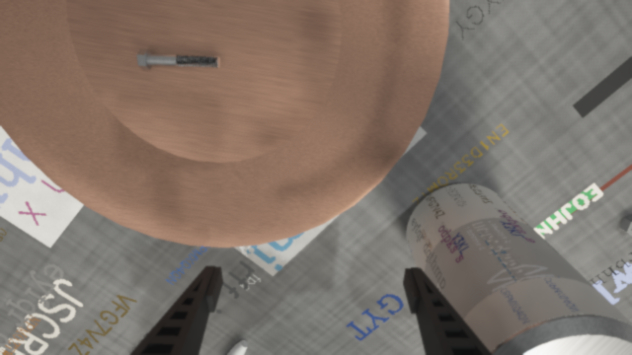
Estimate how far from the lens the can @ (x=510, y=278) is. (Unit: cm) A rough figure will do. About 15 cm.
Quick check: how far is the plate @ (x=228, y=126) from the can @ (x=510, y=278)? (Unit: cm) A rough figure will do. About 16 cm.
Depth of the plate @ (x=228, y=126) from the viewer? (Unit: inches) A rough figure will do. About 9 in.
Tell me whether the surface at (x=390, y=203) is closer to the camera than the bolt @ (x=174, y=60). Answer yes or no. No.
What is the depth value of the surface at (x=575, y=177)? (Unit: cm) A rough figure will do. About 23 cm.
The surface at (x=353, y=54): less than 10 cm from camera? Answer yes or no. No.
